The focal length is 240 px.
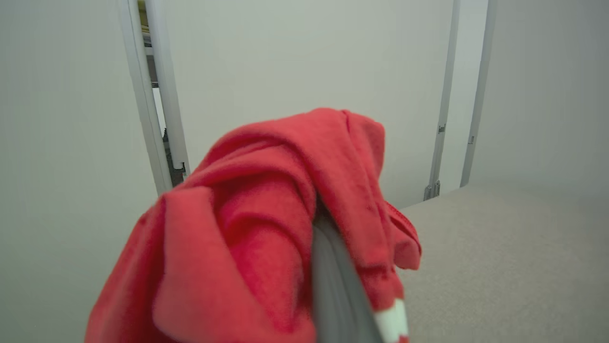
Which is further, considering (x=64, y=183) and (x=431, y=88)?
(x=431, y=88)

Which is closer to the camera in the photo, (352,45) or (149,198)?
(149,198)

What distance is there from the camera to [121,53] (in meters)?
0.433

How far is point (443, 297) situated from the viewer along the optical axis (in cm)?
31.8

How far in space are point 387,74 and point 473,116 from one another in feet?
1.535

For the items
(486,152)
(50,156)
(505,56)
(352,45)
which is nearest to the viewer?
(50,156)

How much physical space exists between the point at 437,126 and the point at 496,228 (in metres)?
0.679

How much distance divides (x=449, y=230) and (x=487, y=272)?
0.126 meters

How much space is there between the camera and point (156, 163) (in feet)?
1.688

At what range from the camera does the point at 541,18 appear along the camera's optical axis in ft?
2.292

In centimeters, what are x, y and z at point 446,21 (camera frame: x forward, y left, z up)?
(86.9, -56.0, 57.5)

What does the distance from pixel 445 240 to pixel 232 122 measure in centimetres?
53.2

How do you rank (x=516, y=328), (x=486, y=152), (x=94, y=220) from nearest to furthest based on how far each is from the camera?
(x=516, y=328) < (x=94, y=220) < (x=486, y=152)

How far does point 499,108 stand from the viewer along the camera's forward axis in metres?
0.868

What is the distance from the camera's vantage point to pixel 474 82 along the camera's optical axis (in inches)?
35.67

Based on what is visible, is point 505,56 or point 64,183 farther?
point 505,56

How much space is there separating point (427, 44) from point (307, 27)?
0.529 m

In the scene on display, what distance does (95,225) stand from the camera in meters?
0.478

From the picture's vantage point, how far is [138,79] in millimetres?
460

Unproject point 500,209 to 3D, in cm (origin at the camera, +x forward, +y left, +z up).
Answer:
(55.1, -48.5, -9.8)

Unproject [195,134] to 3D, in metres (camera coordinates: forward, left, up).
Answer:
(0.538, 0.249, 0.082)

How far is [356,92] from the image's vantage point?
0.741 metres

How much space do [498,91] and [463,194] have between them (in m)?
0.511
